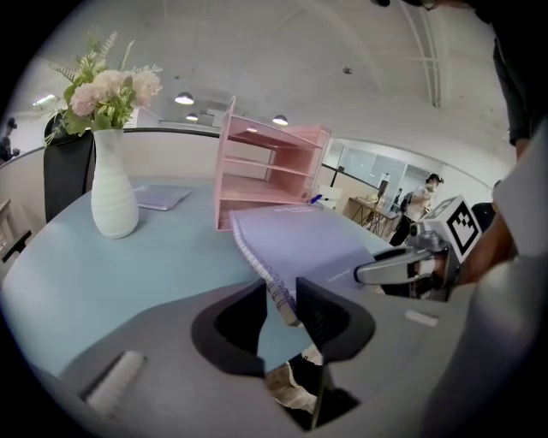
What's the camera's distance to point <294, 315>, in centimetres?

8.7 centimetres or so.

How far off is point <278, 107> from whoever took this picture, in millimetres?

Point <278, 107> sits about 4128 millimetres away.

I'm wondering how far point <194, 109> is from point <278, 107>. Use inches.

Somewhere around 147.8 inches.

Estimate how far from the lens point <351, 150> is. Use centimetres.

Roughly 451.6 centimetres from the viewpoint.

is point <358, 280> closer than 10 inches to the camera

yes

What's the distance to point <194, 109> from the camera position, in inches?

Point <194, 109> sits about 162.3 inches away.

